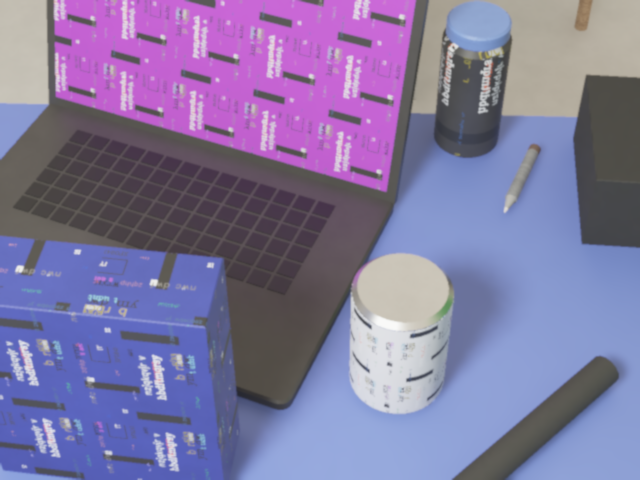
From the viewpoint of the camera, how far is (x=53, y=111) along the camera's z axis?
1.14 m

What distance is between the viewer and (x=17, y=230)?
1.03 m

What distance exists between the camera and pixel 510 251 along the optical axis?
1026 millimetres

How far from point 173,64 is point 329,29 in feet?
0.53

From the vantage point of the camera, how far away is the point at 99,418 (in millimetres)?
807

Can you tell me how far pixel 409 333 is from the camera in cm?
83.4

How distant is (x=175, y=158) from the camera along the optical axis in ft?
3.57

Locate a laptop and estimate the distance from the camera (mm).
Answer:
(227, 152), 1093 mm

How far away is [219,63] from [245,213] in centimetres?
13.6

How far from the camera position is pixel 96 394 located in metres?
0.79

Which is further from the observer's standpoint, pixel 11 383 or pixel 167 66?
pixel 167 66

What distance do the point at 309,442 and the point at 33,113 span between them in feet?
1.53

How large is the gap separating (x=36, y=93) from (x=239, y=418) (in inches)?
65.86

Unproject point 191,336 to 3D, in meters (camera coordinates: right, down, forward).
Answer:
(-0.079, 0.059, 0.726)

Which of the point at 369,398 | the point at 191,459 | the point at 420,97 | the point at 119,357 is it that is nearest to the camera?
the point at 119,357

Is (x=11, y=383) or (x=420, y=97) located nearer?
(x=11, y=383)

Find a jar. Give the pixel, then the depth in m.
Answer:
(472, 79), 1.031 m

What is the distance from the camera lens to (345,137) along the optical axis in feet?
3.40

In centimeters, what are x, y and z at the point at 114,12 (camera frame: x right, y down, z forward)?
(-18.5, -20.5, 106.7)
